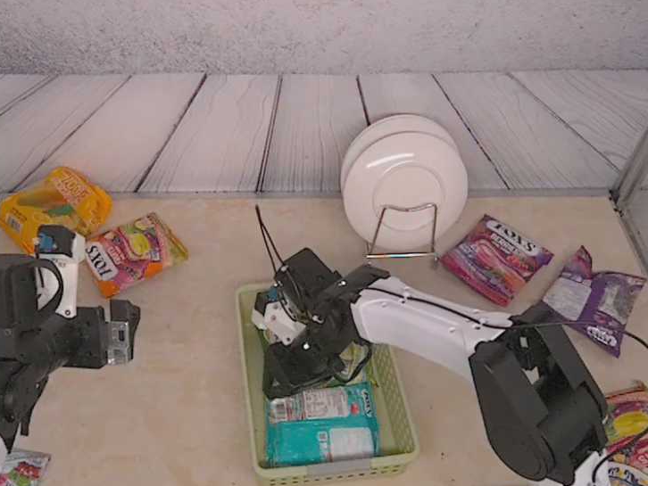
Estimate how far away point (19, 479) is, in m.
0.88
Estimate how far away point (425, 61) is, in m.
1.05
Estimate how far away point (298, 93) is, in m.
1.10
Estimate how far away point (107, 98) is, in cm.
111.5
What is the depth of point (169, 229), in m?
1.18
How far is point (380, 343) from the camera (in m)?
0.71
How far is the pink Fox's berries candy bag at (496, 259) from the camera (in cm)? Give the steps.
Real size ≈ 12.6 cm
Opposite edges: (466, 234), (526, 284)
Size in pixels = √((526 − 466)² + (284 − 234)²) = 78 px
Focal length ≈ 670 px
Distance = focal length × real size ÷ size in pixels = 670 × 12.6 ÷ 78 = 108.2 cm
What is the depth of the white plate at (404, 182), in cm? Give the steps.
Real size ≈ 19.9 cm
Opposite edges: (341, 182), (468, 182)
Size in pixels = 468 − 341 = 127 px
Distance = focal length × real size ÷ size in pixels = 670 × 19.9 ÷ 127 = 105.0 cm
